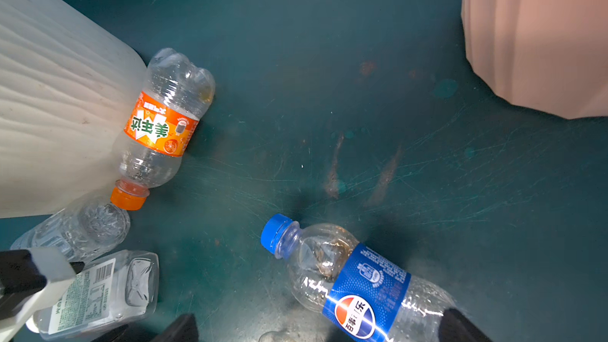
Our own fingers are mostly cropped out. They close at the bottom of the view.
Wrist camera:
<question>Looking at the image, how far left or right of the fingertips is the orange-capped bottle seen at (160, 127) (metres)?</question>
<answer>0.137 metres to the left</answer>
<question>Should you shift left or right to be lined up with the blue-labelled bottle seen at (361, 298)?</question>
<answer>right</answer>
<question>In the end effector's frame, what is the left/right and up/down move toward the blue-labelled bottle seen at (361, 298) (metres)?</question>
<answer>0.035 metres to the right, 0.051 metres down</answer>
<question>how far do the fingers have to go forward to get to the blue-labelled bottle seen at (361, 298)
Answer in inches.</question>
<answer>2.1 inches</answer>
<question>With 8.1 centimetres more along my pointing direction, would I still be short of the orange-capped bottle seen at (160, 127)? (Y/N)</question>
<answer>Y</answer>
